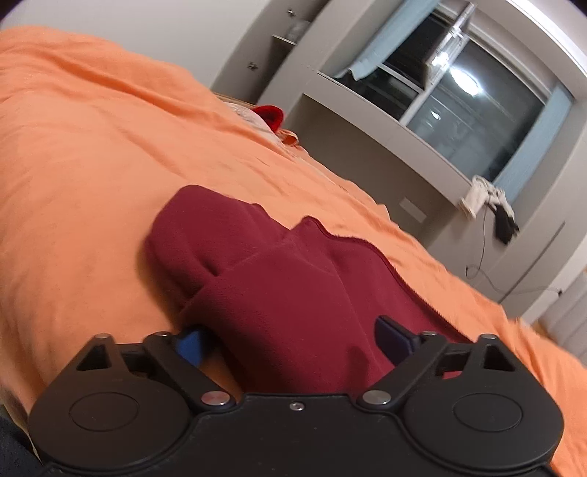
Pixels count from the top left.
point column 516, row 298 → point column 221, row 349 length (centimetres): 220.7
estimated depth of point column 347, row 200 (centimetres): 58.2
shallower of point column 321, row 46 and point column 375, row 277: point column 375, row 277
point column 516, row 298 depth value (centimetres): 157.9
